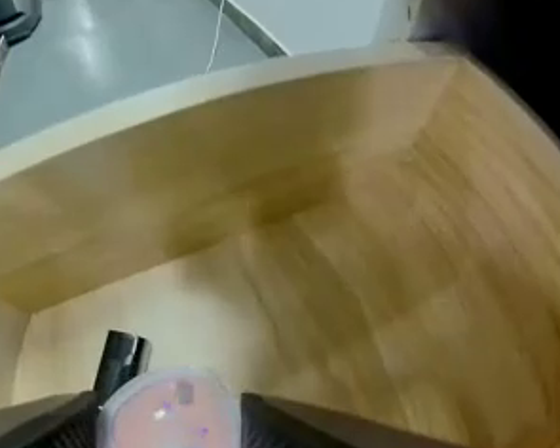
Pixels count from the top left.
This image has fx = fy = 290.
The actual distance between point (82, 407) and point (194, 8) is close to 211.2 centimeters.
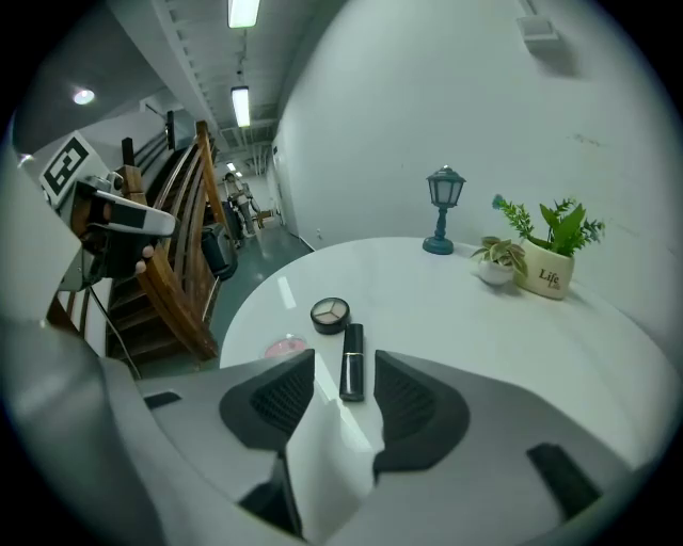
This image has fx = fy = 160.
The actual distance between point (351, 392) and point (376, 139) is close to 89.3 centimeters.
